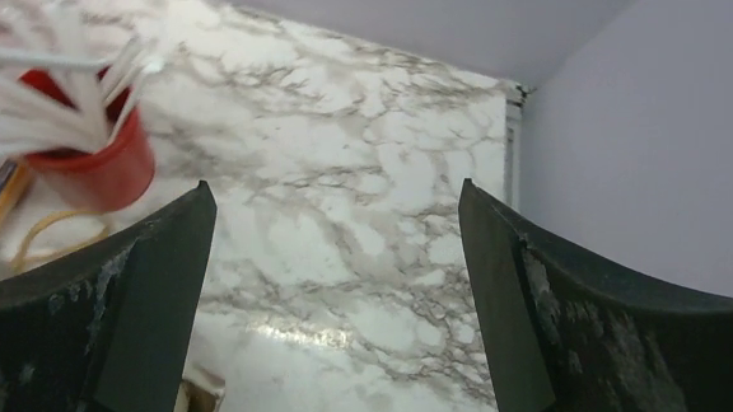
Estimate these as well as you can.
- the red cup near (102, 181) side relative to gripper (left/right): Left
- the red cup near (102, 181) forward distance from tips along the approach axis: 18.9 cm
